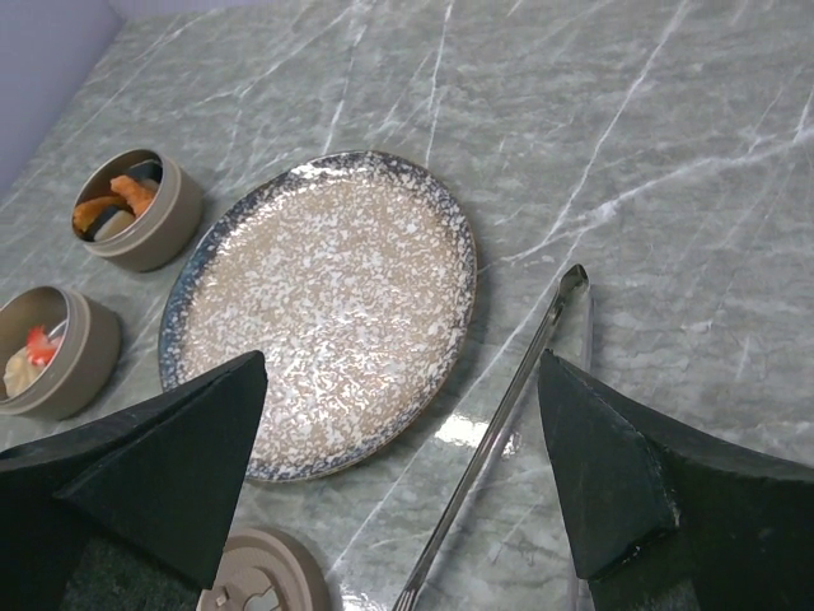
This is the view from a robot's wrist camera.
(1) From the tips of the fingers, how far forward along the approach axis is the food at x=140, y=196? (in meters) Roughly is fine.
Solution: ~0.29 m
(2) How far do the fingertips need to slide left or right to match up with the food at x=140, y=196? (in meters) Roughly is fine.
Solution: Left by 0.25 m
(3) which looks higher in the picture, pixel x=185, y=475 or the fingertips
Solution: The fingertips
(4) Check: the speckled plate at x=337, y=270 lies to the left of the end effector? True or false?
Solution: True
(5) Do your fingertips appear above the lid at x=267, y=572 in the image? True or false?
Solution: True
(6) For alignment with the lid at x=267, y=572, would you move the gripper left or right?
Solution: Left
